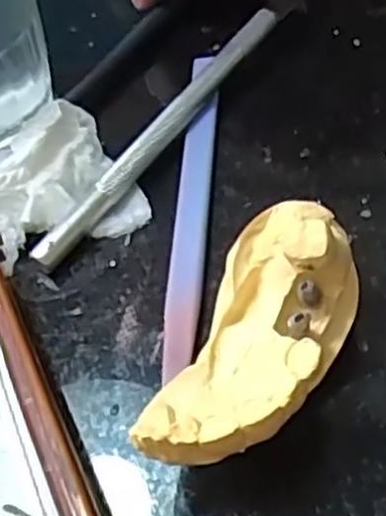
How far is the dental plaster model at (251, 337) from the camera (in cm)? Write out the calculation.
Edges: (325, 206), (181, 466)
Physical size ≈ 6.8 cm
Apparent size = √((325 − 181)² + (466 − 206)²) = 297 px
Focal length ≈ 760 px
Depth = focal length × physical size / apparent size = 760 × 6.8 / 297 = 17.4 cm
